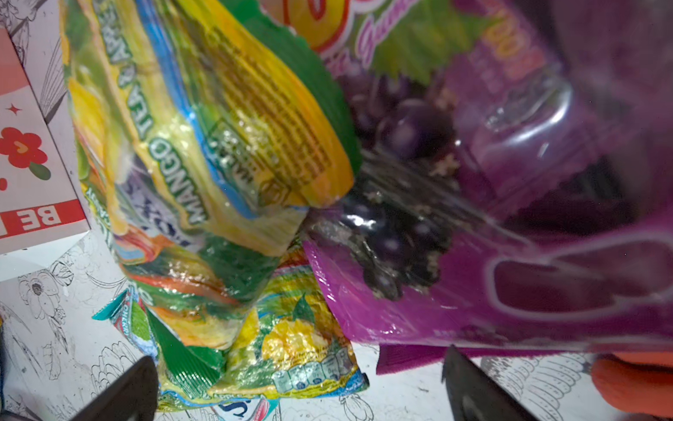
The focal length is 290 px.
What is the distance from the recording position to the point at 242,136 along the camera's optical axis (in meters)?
0.059

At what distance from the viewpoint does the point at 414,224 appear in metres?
0.092

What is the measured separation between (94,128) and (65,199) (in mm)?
236

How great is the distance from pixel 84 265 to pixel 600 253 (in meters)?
0.371

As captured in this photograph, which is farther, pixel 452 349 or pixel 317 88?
pixel 452 349

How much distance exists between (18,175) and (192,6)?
0.947ft

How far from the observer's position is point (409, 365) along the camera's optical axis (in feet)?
0.487

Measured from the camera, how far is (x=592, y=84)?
0.060 m

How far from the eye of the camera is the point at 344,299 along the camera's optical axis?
0.135 meters

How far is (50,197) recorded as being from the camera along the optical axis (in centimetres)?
23.4

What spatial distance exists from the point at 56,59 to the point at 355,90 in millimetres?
319

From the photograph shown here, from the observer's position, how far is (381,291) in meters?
0.113

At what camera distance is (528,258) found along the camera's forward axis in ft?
0.258

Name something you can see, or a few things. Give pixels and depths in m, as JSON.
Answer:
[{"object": "purple grape bag", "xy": [521, 223], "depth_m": 0.074}]

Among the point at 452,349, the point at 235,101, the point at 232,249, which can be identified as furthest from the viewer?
the point at 452,349

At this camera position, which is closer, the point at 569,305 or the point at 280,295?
the point at 569,305

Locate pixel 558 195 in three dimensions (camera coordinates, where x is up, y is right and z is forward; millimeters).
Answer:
(3, 46, 69)

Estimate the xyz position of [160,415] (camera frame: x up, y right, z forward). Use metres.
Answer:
(-0.185, -0.172, 0.265)
